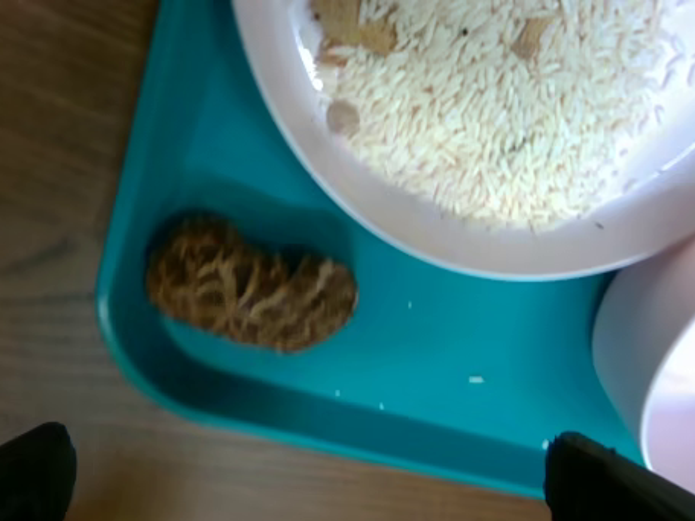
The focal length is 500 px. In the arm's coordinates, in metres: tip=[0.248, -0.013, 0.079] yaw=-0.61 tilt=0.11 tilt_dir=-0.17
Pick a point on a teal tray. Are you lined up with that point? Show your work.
Teal tray: pixel (374, 398)
Where the gripper would land: (289, 300)
Gap right in the picture ≈ 0.035 m
Gap up in the picture ≈ -0.059 m
Picture right, in the arm's axes = (cos(yaw), sin(yaw)) = (cos(-0.61), sin(-0.61)) = (0.820, -0.573)
Picture up, in the arm's axes = (-sin(yaw), cos(yaw)) = (0.573, 0.820)
Move = gap right × picture right + gap up × picture up = 0.035 × (0.820, -0.573) + (-0.059) × (0.573, 0.820) = (-0.005, -0.068) m
New position = tip + move = (0.248, -0.013) + (-0.005, -0.068) = (0.243, -0.081) m
Length of the move = √((-0.005)² + (-0.068)²) = 0.068 m
Lined up (within 0.02 m)? 0.068 ≥ 0.02, so no
